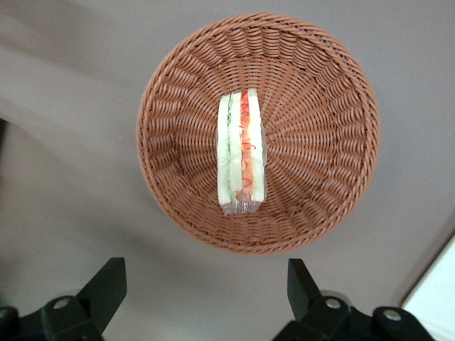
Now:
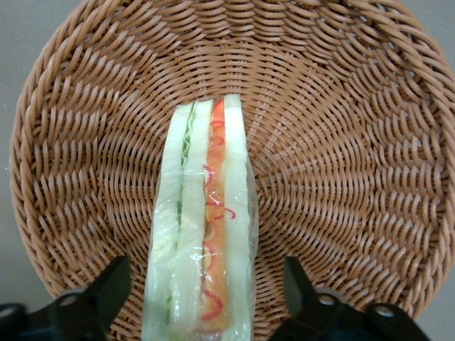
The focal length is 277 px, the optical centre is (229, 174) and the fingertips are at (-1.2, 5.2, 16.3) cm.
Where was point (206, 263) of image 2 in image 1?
[243, 166]
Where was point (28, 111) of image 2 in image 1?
[148, 102]
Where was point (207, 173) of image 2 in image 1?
[241, 129]
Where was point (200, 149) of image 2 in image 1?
[237, 118]
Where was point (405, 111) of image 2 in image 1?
[346, 93]
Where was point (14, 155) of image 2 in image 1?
[139, 125]
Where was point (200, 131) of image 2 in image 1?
[236, 109]
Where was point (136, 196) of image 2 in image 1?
[197, 149]
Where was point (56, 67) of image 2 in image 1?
[162, 79]
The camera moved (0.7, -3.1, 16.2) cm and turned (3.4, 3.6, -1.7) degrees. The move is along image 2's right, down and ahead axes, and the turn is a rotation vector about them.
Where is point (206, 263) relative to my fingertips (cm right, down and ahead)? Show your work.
In image 1: (243, 166)
Lens distortion: small
Without the rotation = (243, 166) rotated by (-3.4, -3.6, 1.7) degrees = (226, 183)
Shift in y = 183 - 263 = -80 px
Pixels from centre = 183 - 174 = 9 px
Depth = (focal length · move down - pixels from centre · move ahead) / shift = (277 · (-3.1) - 9 · 16.2) / (-80) = (-858.7 - 145.8) / (-80) = -1004.5 / (-80) = 12.6 cm
Right of the camera = (x - centre x) · depth / focal length = (206 - 229) · 12.6 / 277 = -1.0 cm
Down from the camera = (y - centre y) · depth / focal length = (263 - 174) · 12.6 / 277 = 4.0 cm
From the fingertips = (right, down, depth) - fingertips = (-1.0, 4.0, 12.6) - (-1.2, 5.2, 16.3) = (0.2, -1.2, -3.7) cm
Would closing now pinch that exact spot? maybe
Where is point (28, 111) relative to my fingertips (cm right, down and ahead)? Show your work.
In image 1: (148, 102)
Lens distortion: small
Without the rotation = (148, 102) rotated by (-3.4, -3.6, 1.7) degrees = (132, 115)
Shift in x = 132 - 28 = 104 px
Pixels from centre = 132 - 229 = -97 px
Depth = (focal length · move right - pixels from centre · move ahead) / shift = (277 · 0.7 - (-97) · 16.2) / 104 = (193.9 - (-1571.4)) / 104 = 1765.3 / 104 = 17.0 cm
Right of the camera = (x - centre x) · depth / focal length = (28 - 229) · 17.0 / 277 = -12.3 cm
Down from the camera = (y - centre y) · depth / focal length = (111 - 174) · 17.0 / 277 = -3.9 cm
From the fingertips = (right, down, depth) - fingertips = (-12.3, -3.9, 17.0) - (-1.2, 5.2, 16.3) = (-11.1, -9.1, 0.7) cm
Would closing now pinch that exact spot? no
